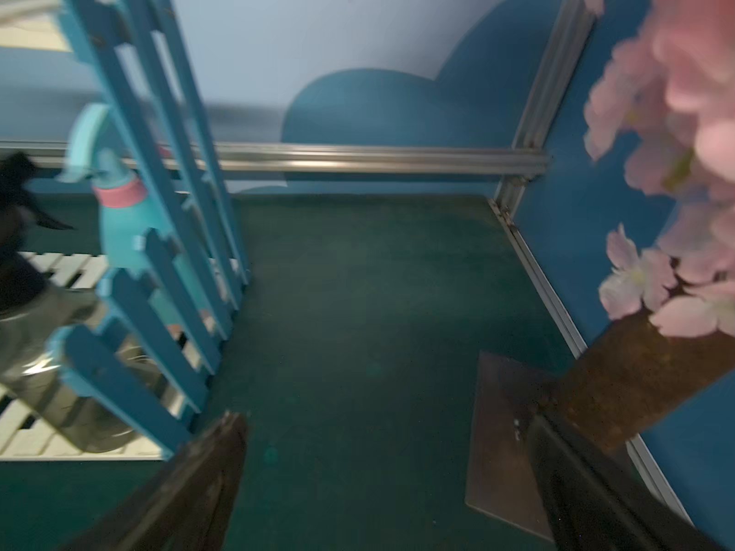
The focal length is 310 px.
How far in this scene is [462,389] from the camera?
336 millimetres

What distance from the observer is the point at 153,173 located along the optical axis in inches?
8.61

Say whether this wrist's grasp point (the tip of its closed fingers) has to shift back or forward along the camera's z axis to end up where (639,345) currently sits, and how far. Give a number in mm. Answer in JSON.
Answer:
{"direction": "forward", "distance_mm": 72}

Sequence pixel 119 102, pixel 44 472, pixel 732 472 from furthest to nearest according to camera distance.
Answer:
pixel 44 472 > pixel 732 472 > pixel 119 102

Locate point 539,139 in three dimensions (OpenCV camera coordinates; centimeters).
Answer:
(29.4, -21.6, 50.3)

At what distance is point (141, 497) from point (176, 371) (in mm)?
225

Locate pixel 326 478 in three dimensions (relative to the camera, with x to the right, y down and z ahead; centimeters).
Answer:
(-3.5, 16.6, 28.1)

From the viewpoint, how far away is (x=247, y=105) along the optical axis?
467 millimetres

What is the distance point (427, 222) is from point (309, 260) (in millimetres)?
214

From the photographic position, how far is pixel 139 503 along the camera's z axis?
0.068 meters

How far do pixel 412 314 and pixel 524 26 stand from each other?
417mm

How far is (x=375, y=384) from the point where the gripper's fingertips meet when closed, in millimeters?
248

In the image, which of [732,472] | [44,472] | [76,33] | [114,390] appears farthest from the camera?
[44,472]

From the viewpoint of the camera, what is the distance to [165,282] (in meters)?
0.239

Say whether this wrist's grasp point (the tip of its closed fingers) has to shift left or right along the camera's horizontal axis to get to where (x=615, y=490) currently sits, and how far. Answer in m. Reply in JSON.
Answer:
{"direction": "right", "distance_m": 0.046}

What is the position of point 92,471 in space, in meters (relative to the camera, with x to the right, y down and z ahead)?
(-0.234, 0.156, 0.283)

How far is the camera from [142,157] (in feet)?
0.683

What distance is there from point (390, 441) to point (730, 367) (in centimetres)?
24.4

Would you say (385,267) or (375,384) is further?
(385,267)

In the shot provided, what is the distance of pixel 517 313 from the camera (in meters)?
0.407

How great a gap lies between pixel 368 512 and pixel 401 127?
484 millimetres

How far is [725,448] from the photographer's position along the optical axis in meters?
0.253

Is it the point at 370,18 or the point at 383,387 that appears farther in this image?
the point at 370,18

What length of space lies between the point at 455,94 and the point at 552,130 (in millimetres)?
168

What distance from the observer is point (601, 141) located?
0.157m

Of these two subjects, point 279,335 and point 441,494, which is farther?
point 279,335

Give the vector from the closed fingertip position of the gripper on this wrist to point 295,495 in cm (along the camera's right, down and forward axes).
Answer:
(-6.5, 12.7, 17.5)
